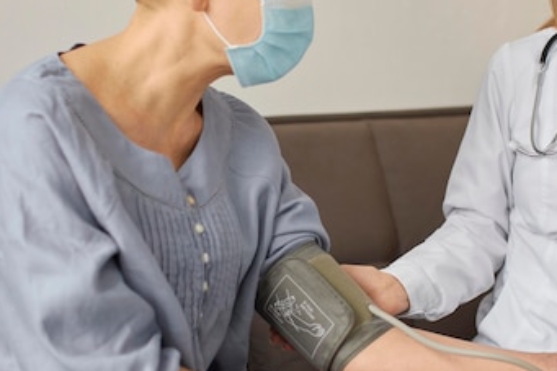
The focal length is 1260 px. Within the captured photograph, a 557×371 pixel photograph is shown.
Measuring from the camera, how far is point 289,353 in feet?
7.25

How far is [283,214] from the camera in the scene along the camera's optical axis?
67.1 inches

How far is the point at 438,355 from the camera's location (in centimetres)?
165

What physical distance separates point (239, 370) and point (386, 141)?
2.98 ft

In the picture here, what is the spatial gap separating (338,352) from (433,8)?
135 centimetres

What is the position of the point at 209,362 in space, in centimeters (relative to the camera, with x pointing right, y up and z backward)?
(-9, -22, -162)

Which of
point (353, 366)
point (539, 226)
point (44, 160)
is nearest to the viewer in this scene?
point (44, 160)

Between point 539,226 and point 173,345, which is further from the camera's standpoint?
point 539,226

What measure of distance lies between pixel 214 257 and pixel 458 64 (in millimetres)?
1441

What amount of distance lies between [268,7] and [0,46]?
0.96 metres

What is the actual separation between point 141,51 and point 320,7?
1200 mm

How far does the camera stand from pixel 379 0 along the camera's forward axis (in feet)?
9.00

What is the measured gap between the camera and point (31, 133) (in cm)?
138

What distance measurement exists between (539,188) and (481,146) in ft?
0.44

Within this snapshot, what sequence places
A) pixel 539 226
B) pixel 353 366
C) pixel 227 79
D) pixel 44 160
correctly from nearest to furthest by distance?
pixel 44 160, pixel 353 366, pixel 539 226, pixel 227 79

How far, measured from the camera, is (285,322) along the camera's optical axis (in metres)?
1.67

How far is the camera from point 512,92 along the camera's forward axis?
202cm

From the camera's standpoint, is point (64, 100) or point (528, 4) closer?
point (64, 100)

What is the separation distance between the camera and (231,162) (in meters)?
1.67

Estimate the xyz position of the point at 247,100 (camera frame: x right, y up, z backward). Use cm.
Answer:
(-6, 17, -259)

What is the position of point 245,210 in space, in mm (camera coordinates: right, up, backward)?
(-43, -32, -1656)

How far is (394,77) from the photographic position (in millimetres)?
2767
